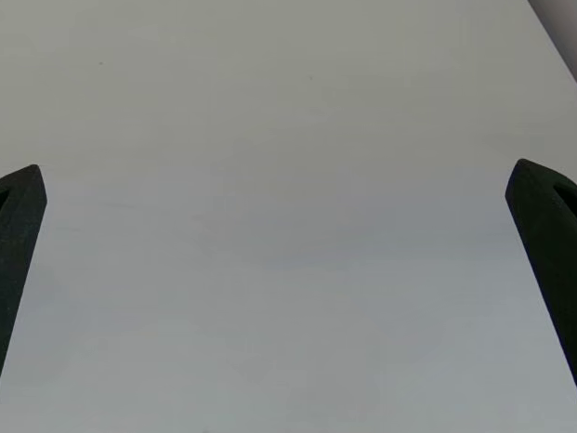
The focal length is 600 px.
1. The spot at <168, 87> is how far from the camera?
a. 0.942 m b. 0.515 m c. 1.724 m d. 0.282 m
b
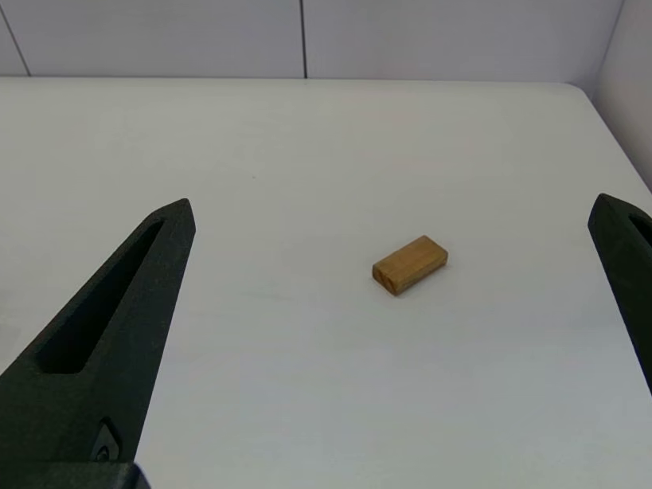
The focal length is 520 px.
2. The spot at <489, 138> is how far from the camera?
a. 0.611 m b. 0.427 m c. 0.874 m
a
